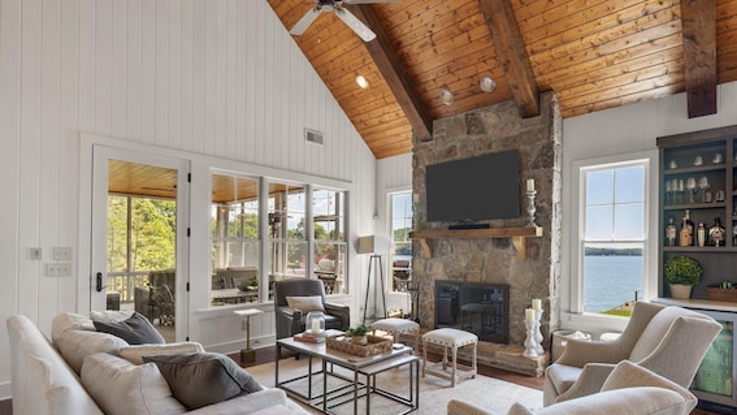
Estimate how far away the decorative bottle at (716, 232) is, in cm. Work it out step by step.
Opposite edges: (717, 217), (717, 247)
True size ≈ 27.8 cm
Apparent size = 247 - 217 = 30 px
Focal length ≈ 390 px
Depth = focal length × true size / apparent size = 390 × 27.8 / 30 = 361.4 cm
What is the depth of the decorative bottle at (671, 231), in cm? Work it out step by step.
Opposite edges: (671, 217), (671, 246)
True size ≈ 29.1 cm
Apparent size = 246 - 217 = 29 px
Depth = focal length × true size / apparent size = 390 × 29.1 / 29 = 391.3 cm
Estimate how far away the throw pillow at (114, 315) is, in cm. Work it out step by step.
Opposite edges: (89, 313), (133, 313)
True size ≈ 29.6 cm
Apparent size = 133 - 89 = 44 px
Depth = focal length × true size / apparent size = 390 × 29.6 / 44 = 262.4 cm
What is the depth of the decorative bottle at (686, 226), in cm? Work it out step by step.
Opposite edges: (686, 209), (686, 246)
True size ≈ 36.4 cm
Apparent size = 246 - 209 = 37 px
Depth = focal length × true size / apparent size = 390 × 36.4 / 37 = 383.7 cm
